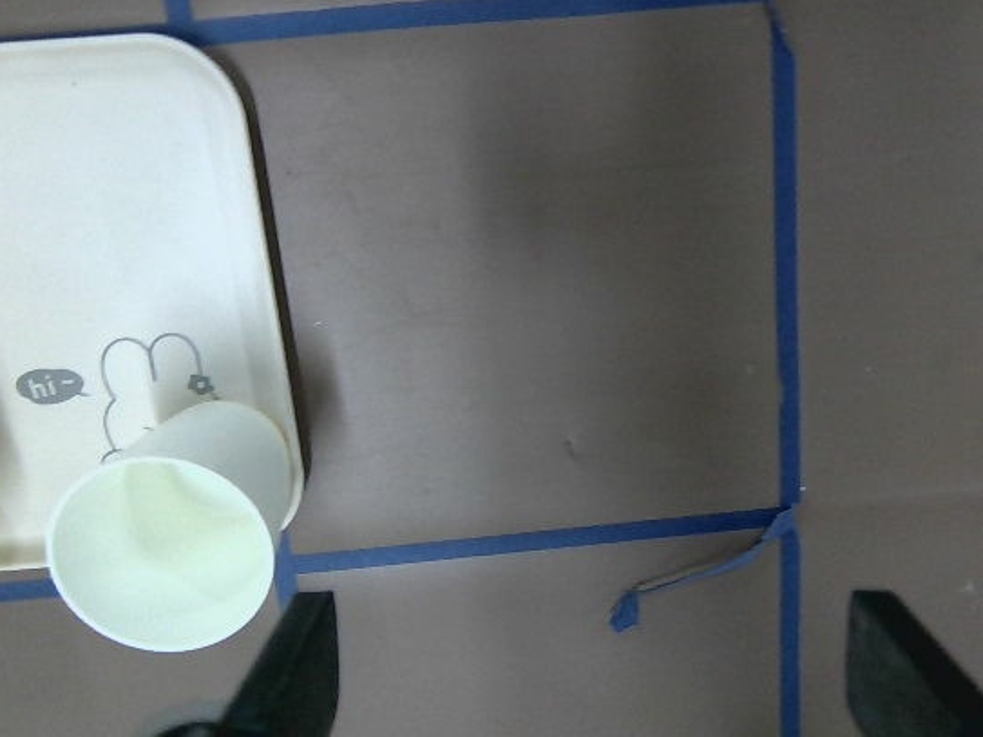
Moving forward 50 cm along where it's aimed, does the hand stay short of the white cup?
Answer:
nope
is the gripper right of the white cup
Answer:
yep
